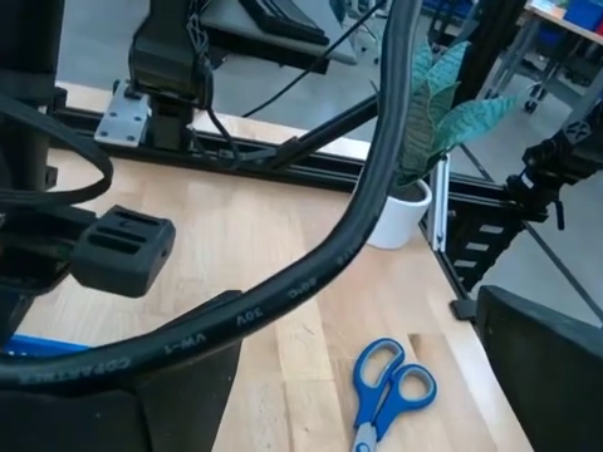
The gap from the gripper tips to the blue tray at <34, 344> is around 24 centimeters.
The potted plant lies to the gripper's right.
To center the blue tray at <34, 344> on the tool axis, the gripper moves 19 centimeters left and 10 centimeters down.
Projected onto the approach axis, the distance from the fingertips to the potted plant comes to 38 centimeters.
